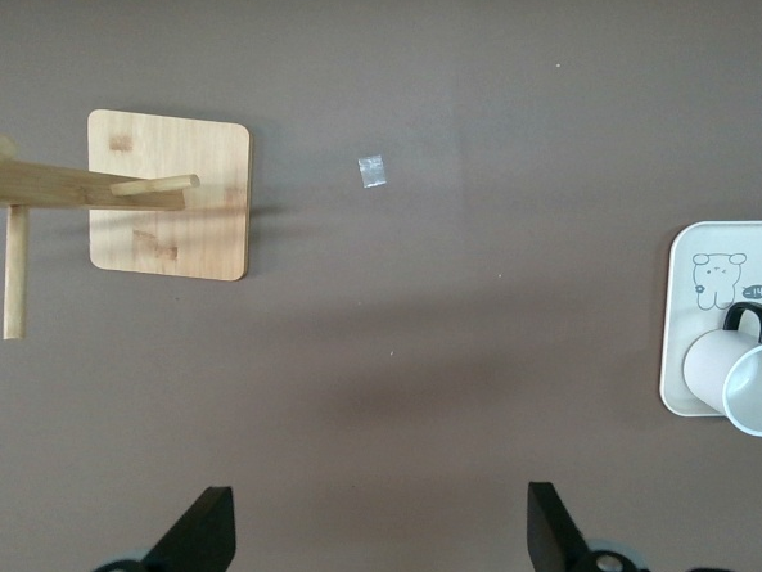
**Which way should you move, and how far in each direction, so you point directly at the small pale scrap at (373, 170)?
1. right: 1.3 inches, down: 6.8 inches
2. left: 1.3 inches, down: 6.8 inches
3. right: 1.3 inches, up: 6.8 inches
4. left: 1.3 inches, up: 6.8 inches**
4

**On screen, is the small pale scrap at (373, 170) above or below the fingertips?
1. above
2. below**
1

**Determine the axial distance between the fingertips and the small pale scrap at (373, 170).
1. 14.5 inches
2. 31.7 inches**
1

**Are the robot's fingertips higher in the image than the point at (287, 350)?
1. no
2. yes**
1

